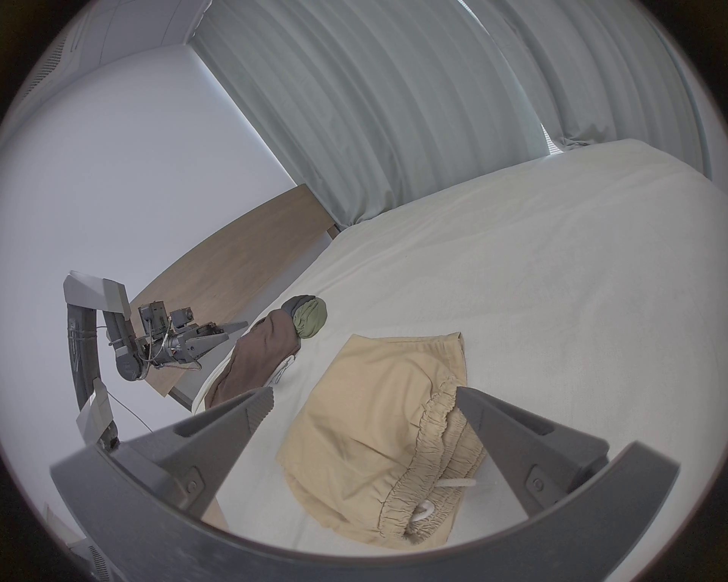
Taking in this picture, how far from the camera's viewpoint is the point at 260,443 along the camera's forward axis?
296 mm

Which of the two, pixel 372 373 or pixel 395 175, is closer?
pixel 372 373

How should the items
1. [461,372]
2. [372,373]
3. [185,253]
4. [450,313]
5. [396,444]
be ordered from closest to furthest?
[396,444] → [461,372] → [372,373] → [450,313] → [185,253]

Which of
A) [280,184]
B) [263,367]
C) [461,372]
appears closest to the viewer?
[461,372]

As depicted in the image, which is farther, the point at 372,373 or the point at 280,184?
the point at 280,184

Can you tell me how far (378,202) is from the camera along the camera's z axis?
1230mm

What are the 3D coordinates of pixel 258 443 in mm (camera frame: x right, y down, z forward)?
(-206, 300, 298)

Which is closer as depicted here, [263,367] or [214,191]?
[263,367]

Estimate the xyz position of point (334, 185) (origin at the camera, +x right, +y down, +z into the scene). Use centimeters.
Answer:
(-19.8, -74.6, 127.0)

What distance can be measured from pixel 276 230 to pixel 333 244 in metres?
0.371

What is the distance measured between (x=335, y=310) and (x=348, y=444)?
38.3cm

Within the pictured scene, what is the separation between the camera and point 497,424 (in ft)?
0.181

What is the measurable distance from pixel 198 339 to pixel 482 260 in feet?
1.761

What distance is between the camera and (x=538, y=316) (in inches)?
8.05

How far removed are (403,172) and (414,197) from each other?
169 millimetres

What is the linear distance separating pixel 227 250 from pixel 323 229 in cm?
69.3

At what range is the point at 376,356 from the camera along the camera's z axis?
0.930ft

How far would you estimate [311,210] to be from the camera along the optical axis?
1338 millimetres

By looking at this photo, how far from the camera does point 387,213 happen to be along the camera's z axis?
120.3 cm

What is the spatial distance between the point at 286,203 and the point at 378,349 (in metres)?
1.257

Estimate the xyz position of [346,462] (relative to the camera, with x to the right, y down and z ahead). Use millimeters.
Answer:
(-18, 181, 168)

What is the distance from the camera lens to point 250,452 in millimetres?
287

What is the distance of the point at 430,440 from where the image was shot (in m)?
0.153
